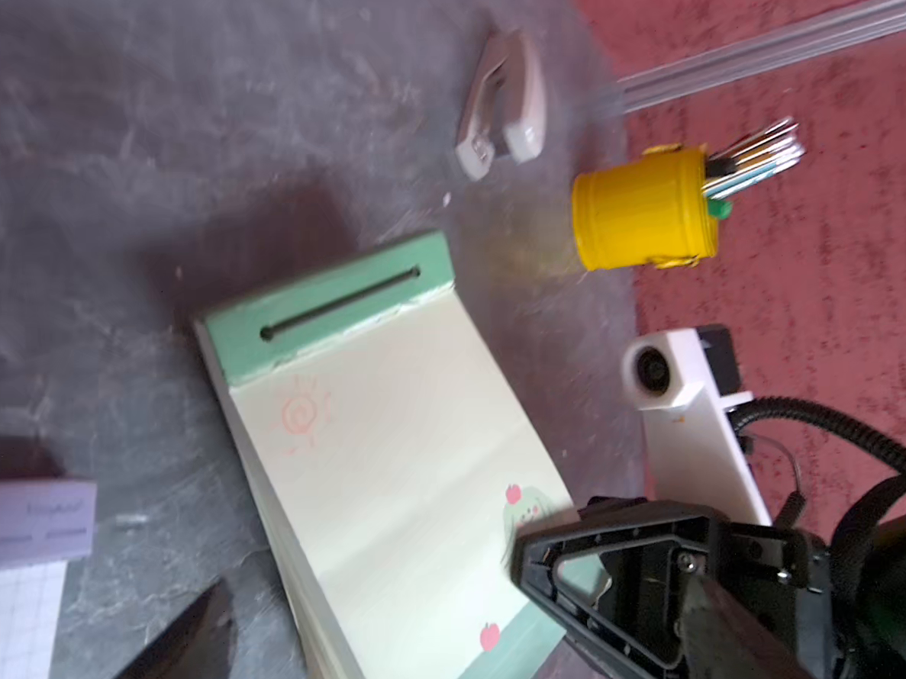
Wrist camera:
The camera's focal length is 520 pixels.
planar fingertip move to the green strip at (278, 323) = 5.4 cm to the left, 1.6 cm up.
forward gripper travel left to the green strip at (278, 323) = 7.5 cm.
